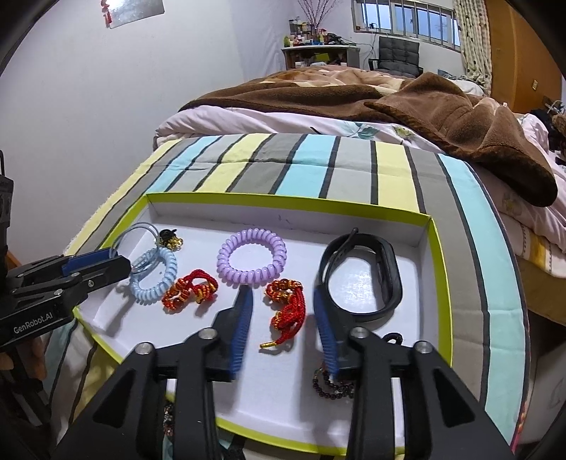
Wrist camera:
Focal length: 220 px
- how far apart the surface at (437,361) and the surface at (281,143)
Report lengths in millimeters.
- About 300 mm, straight-line.
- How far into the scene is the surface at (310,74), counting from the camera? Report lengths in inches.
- The surface at (310,74) sits about 29.8 in away.
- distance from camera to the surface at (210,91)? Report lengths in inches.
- Estimated at 51.1 in.
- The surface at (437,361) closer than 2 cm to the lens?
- No
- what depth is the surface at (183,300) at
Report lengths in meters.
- Roughly 0.144 m.
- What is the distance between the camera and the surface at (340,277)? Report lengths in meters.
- Maybe 0.149 m.
